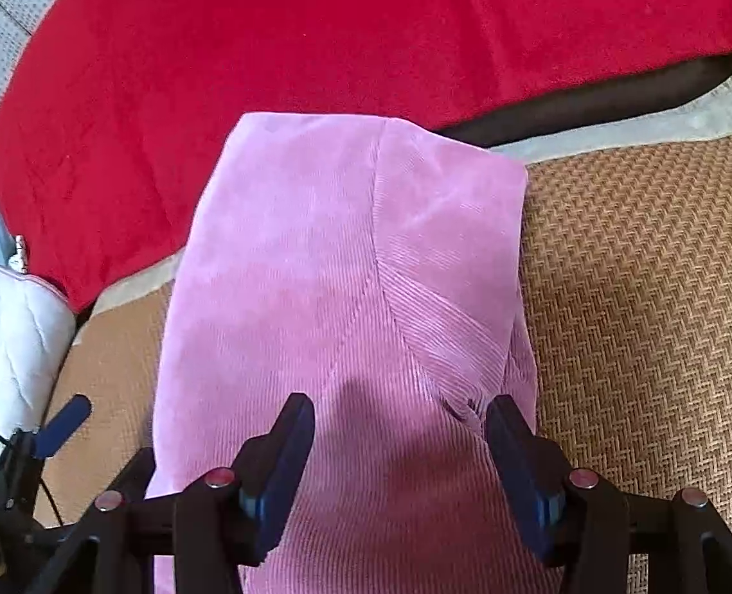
If I'm looking through this camera, how far away is pixel (549, 333)? About 7.0in from the camera.
Let me know the depth of pixel (617, 73). About 9.1in from the camera.
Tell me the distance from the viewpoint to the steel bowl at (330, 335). I can't find the steel bowl in this picture.
I'm checking: the woven mat at (709, 325) further than 10in from the camera? Answer yes or no. no
